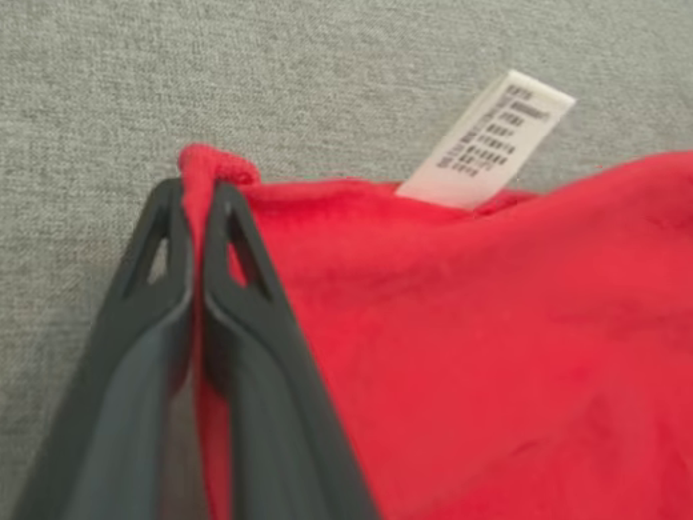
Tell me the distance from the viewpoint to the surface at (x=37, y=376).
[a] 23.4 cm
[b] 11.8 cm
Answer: [b]
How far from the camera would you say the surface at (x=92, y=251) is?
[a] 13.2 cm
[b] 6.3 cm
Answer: [a]
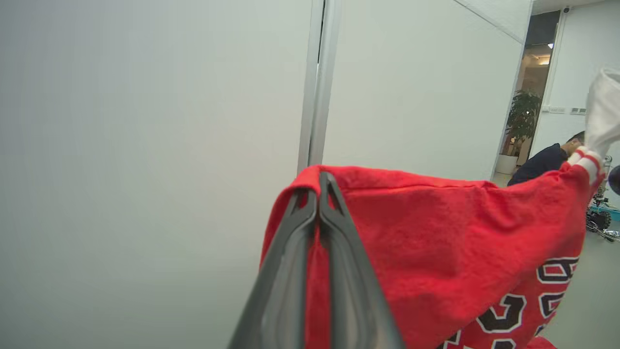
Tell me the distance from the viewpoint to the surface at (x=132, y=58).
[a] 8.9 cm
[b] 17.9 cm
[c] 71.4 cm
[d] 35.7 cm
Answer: [d]
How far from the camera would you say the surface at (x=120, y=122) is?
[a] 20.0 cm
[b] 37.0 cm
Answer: [b]
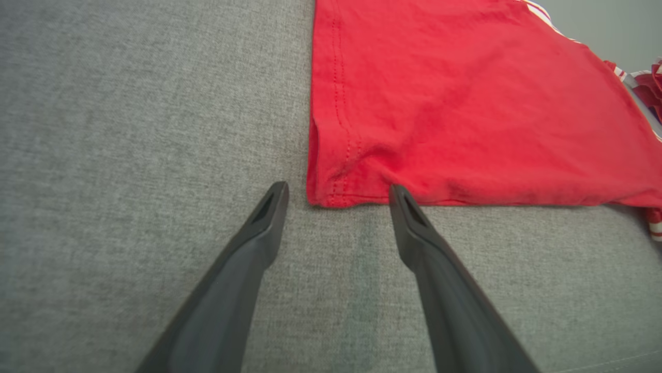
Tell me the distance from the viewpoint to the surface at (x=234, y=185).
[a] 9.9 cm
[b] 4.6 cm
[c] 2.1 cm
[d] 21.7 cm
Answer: [a]
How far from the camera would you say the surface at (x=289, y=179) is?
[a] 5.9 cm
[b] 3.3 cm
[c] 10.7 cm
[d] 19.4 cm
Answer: [c]
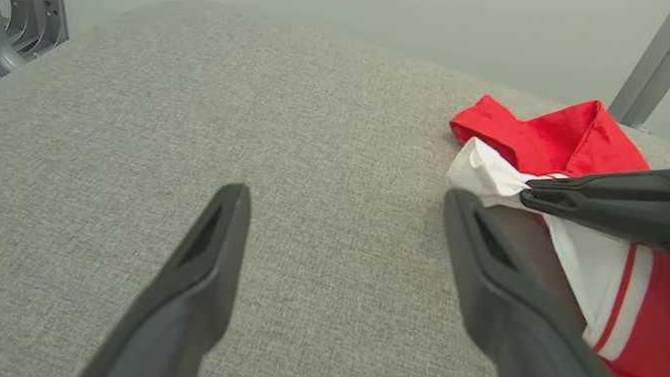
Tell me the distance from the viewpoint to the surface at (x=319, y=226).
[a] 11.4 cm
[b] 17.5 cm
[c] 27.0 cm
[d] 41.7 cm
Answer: [c]
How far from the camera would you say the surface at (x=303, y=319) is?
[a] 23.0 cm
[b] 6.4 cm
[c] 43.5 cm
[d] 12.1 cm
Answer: [a]
